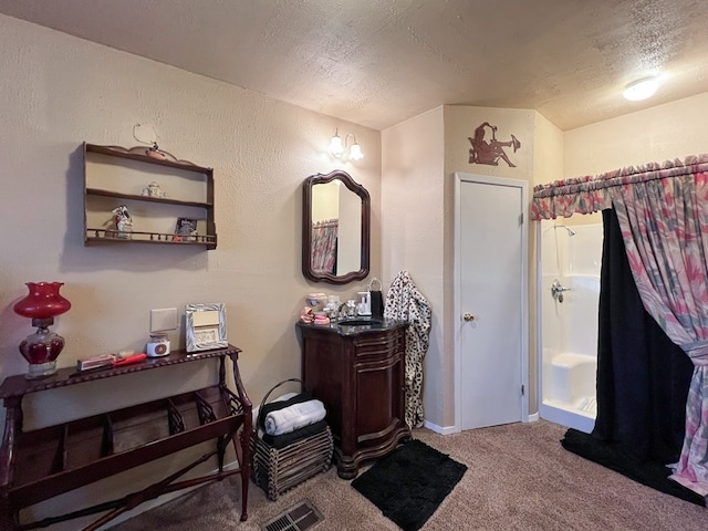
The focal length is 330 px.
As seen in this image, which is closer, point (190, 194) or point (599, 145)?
point (190, 194)

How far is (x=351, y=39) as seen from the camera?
1735 mm

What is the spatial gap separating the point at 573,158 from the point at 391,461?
10.1ft

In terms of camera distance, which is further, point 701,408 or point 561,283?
point 561,283

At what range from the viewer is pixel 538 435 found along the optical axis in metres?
2.52

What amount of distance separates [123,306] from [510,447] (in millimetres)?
2661

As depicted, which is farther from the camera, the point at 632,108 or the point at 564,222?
the point at 564,222

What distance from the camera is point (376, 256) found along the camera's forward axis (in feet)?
9.69

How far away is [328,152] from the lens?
262 cm

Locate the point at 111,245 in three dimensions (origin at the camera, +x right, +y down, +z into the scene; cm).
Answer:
(-129, -11, 175)

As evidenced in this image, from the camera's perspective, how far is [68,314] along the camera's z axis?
1.65m

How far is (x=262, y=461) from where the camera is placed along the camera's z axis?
6.32ft

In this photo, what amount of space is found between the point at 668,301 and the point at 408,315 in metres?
1.65

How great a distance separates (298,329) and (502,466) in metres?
1.64

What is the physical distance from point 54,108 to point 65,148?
0.19 m

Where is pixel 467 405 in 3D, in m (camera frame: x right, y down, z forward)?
(0.89, 1.10, 2.60)

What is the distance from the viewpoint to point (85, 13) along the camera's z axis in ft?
5.04

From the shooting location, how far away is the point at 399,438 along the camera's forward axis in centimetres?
238

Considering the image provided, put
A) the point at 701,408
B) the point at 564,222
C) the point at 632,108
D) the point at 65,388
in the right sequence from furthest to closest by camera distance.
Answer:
the point at 564,222 > the point at 632,108 > the point at 701,408 > the point at 65,388

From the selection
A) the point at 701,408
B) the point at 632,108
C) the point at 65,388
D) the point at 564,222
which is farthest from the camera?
the point at 564,222

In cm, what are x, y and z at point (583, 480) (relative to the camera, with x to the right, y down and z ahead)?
(139, 130, 200)

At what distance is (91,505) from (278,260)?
1.63 m

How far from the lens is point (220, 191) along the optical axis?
6.95ft
